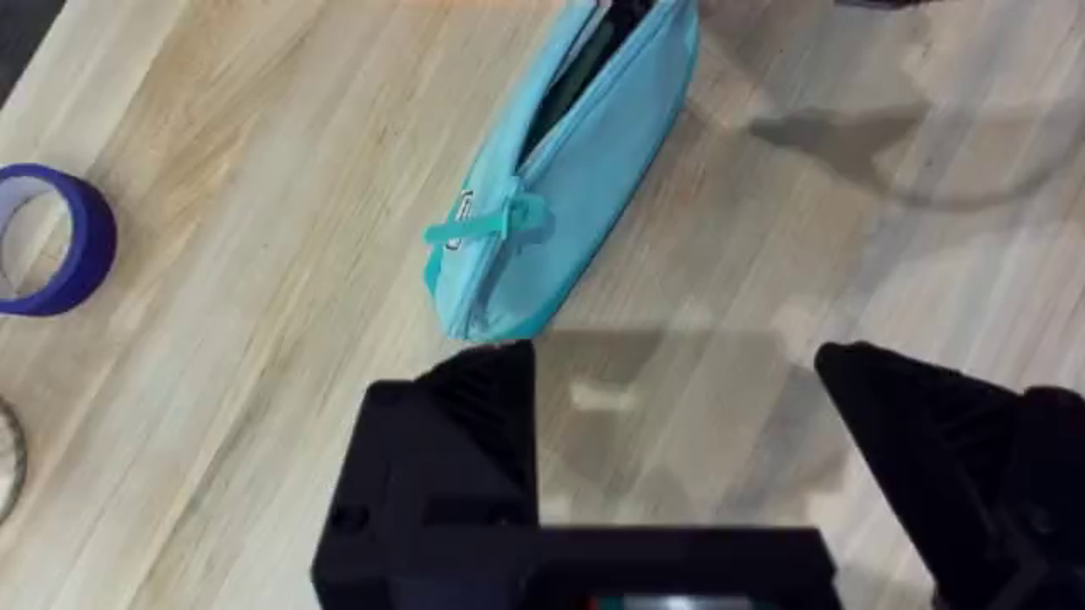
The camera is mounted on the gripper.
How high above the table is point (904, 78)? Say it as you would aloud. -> zero centimetres
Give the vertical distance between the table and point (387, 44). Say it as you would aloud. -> zero centimetres
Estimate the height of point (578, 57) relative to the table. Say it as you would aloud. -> ten centimetres
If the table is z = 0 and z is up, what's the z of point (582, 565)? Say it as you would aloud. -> twenty-six centimetres
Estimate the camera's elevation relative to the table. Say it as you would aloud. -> thirty-six centimetres
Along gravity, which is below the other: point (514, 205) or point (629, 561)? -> point (514, 205)
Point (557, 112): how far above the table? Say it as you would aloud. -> ten centimetres
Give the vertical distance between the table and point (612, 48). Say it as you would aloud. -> nine centimetres
